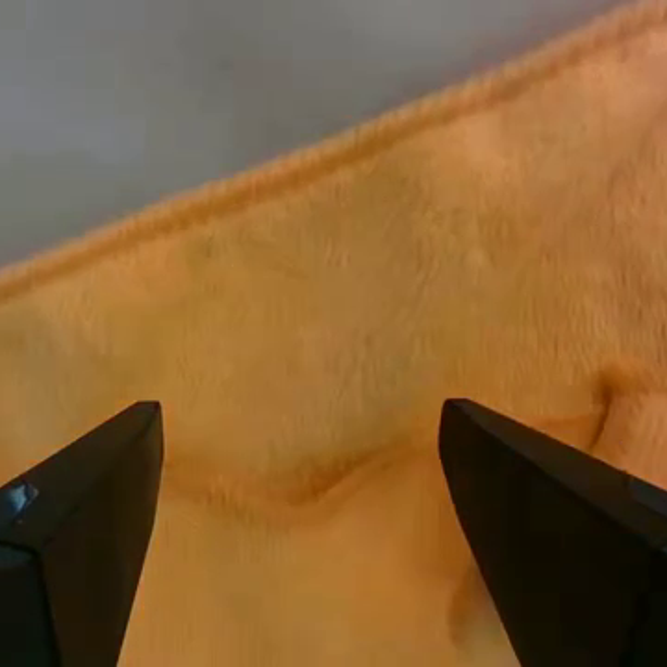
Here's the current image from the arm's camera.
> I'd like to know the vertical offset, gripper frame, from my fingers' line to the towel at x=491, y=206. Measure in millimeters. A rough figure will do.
Up 38 mm
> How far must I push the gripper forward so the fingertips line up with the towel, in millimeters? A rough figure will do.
19 mm
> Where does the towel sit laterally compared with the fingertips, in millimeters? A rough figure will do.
Right 33 mm
